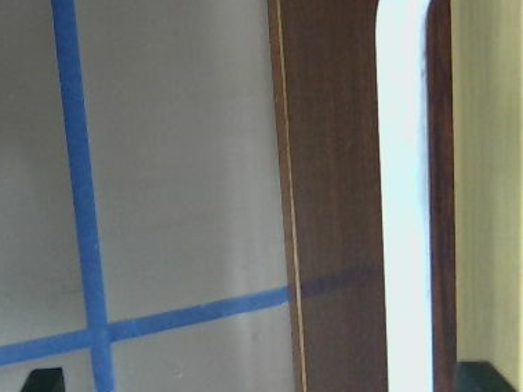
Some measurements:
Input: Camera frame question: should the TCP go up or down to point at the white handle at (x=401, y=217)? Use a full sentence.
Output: In the wrist camera frame, the gripper points at the white handle at (x=401, y=217) by going up.
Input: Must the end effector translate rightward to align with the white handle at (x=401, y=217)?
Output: yep
